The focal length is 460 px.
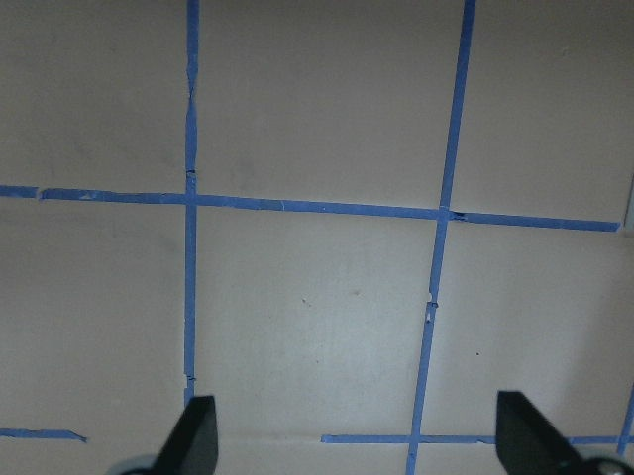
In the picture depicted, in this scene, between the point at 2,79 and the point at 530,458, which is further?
the point at 2,79

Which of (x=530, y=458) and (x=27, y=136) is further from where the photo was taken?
(x=27, y=136)

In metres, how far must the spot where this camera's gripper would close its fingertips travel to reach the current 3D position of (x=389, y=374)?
0.332

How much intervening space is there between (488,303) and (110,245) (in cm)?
37.3

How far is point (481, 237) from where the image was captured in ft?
1.483

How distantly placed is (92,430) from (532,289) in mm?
469

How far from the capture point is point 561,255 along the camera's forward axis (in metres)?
0.464

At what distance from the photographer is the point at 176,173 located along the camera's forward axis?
414 millimetres

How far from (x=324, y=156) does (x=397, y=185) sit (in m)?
0.075

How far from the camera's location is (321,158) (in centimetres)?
42.2

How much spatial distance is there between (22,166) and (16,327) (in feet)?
0.500

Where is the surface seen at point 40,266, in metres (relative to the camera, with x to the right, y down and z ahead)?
(-0.260, 0.030, 0.420)

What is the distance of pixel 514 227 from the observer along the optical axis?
17.83 inches

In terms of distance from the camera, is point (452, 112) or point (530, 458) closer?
point (530, 458)

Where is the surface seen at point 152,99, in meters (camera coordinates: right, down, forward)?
(-0.148, -0.118, 0.398)

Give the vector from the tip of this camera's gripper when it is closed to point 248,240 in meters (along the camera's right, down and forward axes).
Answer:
(-0.081, -0.054, 0.273)

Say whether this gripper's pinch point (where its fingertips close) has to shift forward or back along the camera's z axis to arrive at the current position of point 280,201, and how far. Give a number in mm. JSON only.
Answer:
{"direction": "forward", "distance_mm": 267}

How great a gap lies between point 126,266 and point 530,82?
41.3 cm

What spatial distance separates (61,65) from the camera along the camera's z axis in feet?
1.267

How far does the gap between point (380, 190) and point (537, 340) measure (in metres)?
0.236

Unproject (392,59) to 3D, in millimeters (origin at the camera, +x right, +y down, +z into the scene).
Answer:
(63, -156, 409)

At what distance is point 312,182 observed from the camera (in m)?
0.426

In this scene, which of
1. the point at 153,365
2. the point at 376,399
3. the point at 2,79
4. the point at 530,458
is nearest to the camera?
the point at 530,458

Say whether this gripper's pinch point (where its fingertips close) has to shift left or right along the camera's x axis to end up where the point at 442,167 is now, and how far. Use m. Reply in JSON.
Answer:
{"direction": "right", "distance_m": 0.103}

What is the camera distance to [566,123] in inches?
17.13

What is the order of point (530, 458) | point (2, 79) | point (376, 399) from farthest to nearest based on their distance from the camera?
point (376, 399)
point (2, 79)
point (530, 458)

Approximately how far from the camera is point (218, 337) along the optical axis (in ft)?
1.477
